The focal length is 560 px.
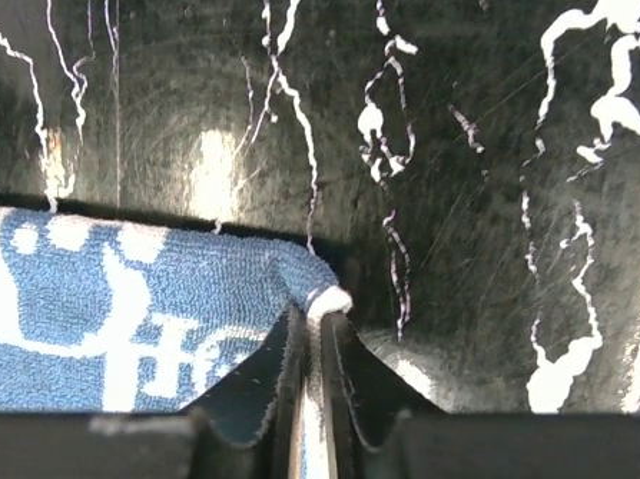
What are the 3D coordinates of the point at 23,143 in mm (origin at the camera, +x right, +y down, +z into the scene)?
(-84, -27, 158)

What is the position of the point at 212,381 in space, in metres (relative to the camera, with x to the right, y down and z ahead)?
(-0.031, 0.040, 0.159)

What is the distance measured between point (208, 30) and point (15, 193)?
76mm

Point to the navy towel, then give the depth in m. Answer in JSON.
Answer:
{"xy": [70, 325], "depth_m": 0.160}

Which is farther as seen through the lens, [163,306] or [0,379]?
[0,379]

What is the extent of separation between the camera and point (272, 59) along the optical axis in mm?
140

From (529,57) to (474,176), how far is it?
30 mm

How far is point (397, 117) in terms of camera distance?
13.8cm

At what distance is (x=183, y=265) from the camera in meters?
0.15

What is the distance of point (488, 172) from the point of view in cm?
13.8

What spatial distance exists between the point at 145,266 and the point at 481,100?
95mm

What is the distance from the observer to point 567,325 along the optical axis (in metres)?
0.14

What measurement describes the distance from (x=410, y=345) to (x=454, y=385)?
0.056 feet

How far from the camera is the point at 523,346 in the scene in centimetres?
14.8

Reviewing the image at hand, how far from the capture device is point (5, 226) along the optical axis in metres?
0.15

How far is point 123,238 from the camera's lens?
0.15 metres

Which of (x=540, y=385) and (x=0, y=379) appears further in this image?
(x=0, y=379)
